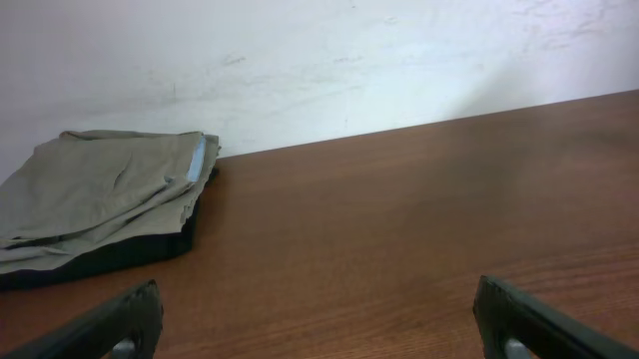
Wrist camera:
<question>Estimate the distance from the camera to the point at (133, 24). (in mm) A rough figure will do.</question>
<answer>502 mm.</answer>
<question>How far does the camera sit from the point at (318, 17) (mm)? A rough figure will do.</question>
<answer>533 mm.</answer>
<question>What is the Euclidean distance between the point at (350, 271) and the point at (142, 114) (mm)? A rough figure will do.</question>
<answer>468 mm.</answer>
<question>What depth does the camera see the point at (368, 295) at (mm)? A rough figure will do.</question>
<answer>311 mm.</answer>
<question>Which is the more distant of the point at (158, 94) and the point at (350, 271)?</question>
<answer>The point at (158, 94).</answer>
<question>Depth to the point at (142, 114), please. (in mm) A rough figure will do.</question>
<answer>569 mm.</answer>
